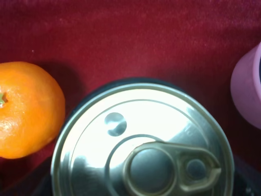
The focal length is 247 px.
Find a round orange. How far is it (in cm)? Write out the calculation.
Pixel: (24, 110)
Opposite edges: (32, 64), (32, 153)
Apparent size = 153 - 64 = 89 px
Real size: about 6.7 cm
Depth = focal length * real size / apparent size = 247 * 6.7 / 89 = 18.6 cm
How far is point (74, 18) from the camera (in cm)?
23.8
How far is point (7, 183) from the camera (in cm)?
21.4
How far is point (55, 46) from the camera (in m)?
0.234
